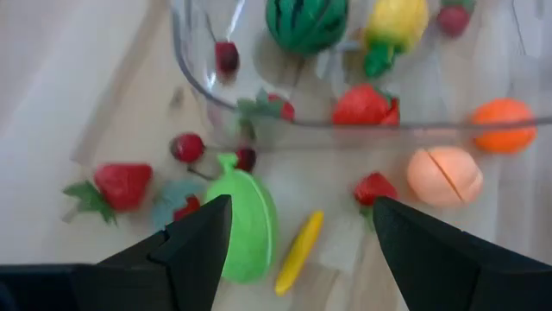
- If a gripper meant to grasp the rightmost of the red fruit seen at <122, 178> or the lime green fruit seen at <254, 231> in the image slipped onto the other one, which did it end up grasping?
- The red fruit
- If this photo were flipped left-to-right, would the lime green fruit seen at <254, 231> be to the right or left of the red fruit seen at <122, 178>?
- Left
